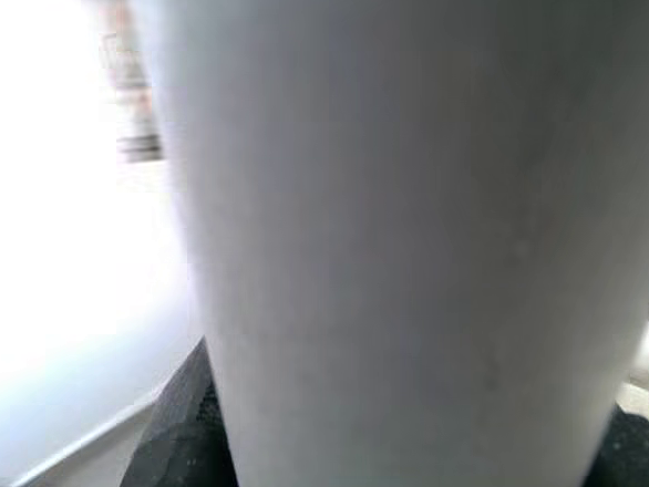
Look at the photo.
**Measure the point at (369, 376) to the point at (613, 18), straight line.
1: 6.7cm
2: 4.3cm
3: 1.8cm
4: 2.7cm**
2: 4.3cm

**Which of the point at (236, 454) and the point at (613, 18) is at the front, depth-wise?
1: the point at (236, 454)
2: the point at (613, 18)**
2: the point at (613, 18)

**Estimate depth: the point at (402, 391).
1: 5.3cm
2: 8.5cm
3: 22.0cm
4: 13.7cm**
1: 5.3cm

**Work out how far the point at (557, 364) is from the camera's viewpoint.
1: 1.1cm
2: 2.4cm
3: 5.3cm
4: 0.5cm**
3: 5.3cm

**What's the depth to the point at (428, 55)?
1: 41.0cm
2: 18.8cm
3: 8.6cm
4: 3.9cm**
4: 3.9cm

**Depth estimate for the point at (394, 7), please.
1: 3.8cm
2: 23.2cm
3: 12.7cm
4: 6.9cm**
1: 3.8cm

**What depth would a depth sensor at the camera report for the point at (369, 376)?
1: 20.6cm
2: 5.3cm
3: 10.5cm**
2: 5.3cm

